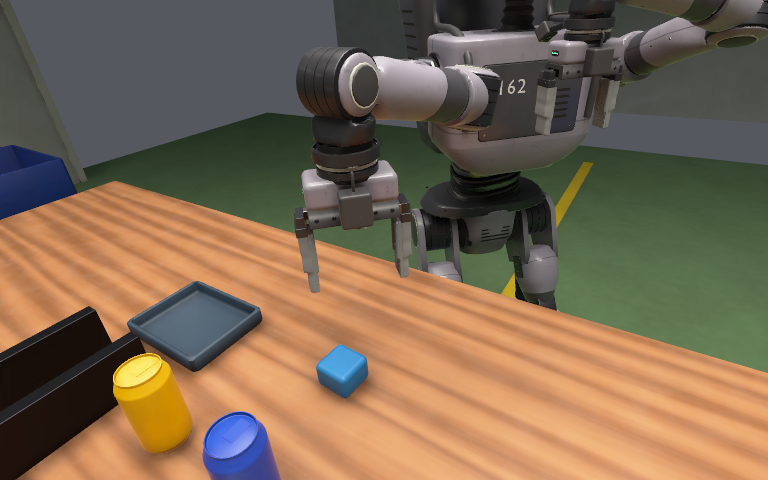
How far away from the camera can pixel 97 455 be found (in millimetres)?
511

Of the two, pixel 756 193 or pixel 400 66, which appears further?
pixel 756 193

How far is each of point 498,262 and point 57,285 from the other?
2.00 metres

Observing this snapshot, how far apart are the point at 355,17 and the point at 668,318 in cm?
605.4

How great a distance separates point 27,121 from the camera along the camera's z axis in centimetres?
351.0

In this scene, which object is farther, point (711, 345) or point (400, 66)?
point (711, 345)

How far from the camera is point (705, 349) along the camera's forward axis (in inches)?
67.42

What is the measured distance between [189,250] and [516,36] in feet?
2.69

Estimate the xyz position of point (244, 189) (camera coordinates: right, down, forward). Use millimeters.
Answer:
(-1192, -431, 3552)

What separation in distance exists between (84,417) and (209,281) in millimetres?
328

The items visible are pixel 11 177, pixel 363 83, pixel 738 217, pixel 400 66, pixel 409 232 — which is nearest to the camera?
pixel 363 83

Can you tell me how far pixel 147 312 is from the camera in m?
0.71

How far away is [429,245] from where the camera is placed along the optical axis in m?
1.14

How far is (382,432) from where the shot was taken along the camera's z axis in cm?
51.7

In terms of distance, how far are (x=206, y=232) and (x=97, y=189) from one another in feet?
1.92

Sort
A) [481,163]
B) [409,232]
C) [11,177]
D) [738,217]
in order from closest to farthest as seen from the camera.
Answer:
[409,232] < [481,163] < [11,177] < [738,217]

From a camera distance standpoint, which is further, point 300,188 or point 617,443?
point 300,188

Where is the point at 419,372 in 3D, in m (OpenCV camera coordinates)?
(0.051, 0.190, 0.597)

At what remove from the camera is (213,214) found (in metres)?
1.11

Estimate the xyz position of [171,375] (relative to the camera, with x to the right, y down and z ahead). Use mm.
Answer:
(-248, 158, 486)

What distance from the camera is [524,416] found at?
0.53m

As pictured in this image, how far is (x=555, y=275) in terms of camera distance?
1.18 metres

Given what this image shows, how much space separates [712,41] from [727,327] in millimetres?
1643
